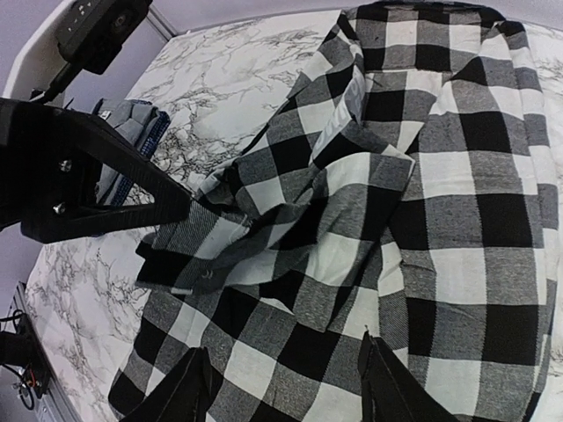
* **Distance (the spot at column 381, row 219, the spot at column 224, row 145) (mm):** 223
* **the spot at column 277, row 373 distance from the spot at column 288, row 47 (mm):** 406
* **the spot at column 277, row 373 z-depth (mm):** 214
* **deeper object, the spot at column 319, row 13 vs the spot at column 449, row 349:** spot at column 319, row 13
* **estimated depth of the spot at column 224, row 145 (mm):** 362
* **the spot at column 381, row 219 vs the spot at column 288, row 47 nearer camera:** spot at column 381, row 219
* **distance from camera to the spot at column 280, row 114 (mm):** 310
